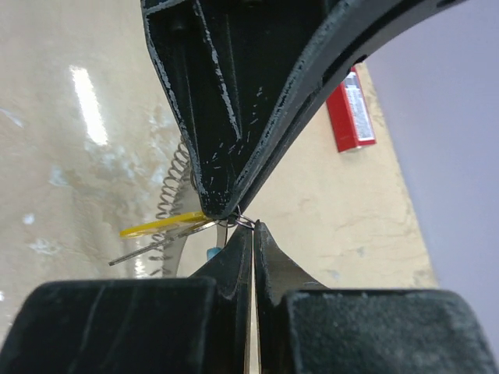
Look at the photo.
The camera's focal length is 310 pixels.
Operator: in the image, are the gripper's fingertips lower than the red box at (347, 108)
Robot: yes
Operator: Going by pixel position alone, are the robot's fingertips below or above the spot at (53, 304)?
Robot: above
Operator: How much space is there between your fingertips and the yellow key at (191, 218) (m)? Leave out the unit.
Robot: 0.030
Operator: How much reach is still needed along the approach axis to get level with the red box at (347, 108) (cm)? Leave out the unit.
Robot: 33.8
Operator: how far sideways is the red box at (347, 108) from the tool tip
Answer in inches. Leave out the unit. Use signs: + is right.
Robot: 5.9
